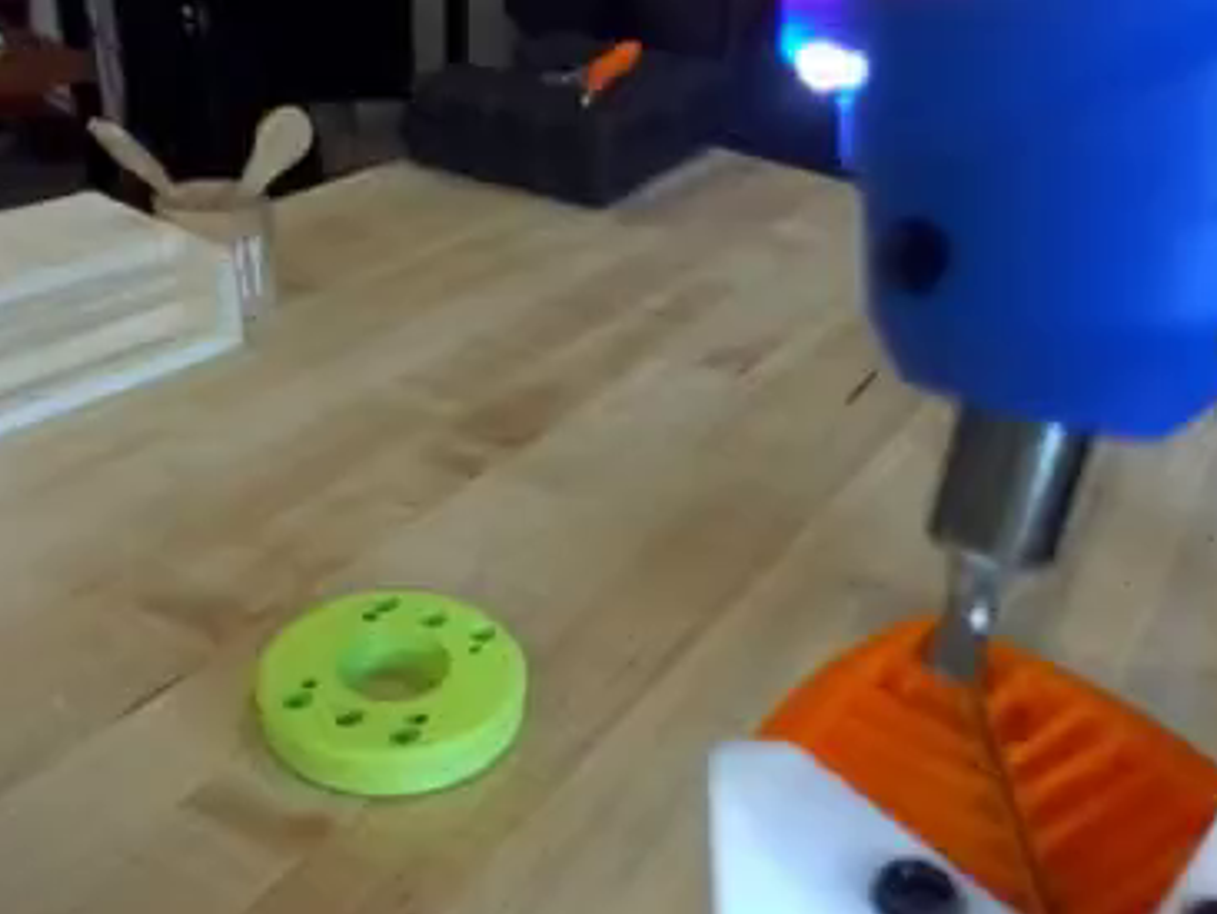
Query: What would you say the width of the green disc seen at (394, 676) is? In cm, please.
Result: 9cm
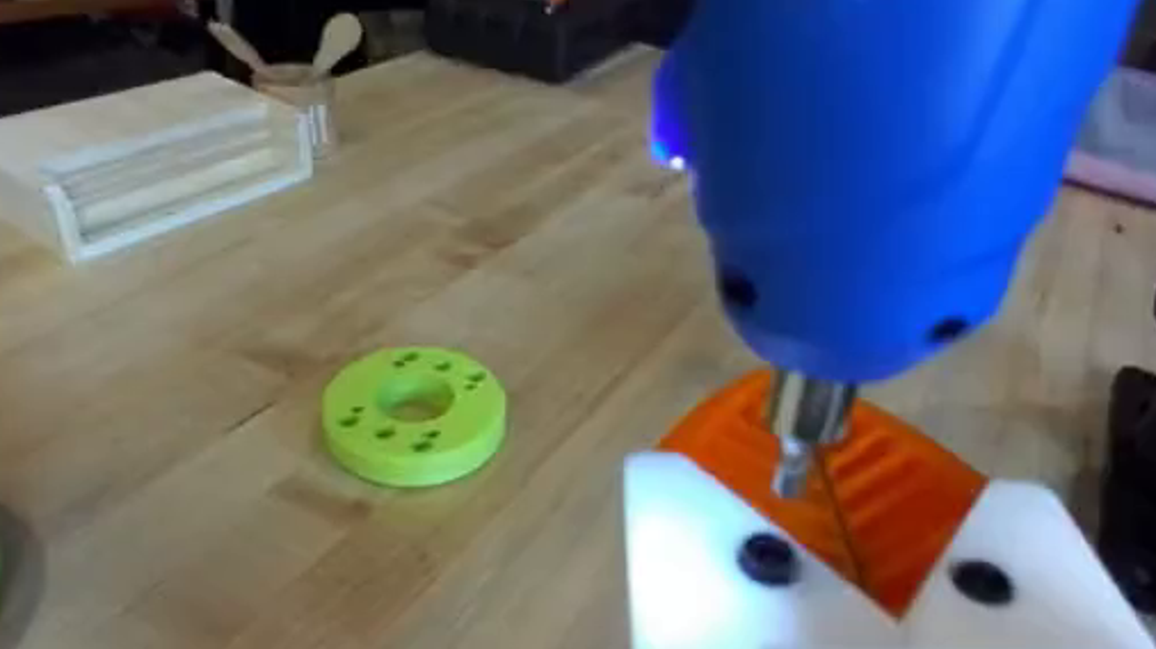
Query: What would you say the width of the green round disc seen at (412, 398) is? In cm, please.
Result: 9cm
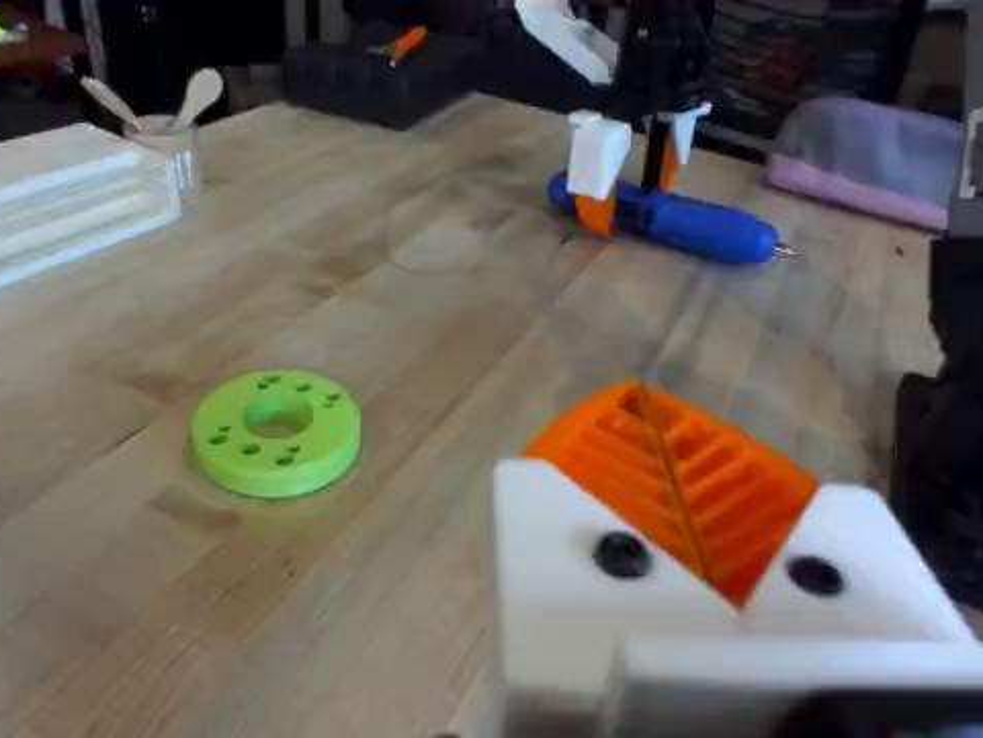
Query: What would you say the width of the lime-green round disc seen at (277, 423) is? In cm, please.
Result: 9cm
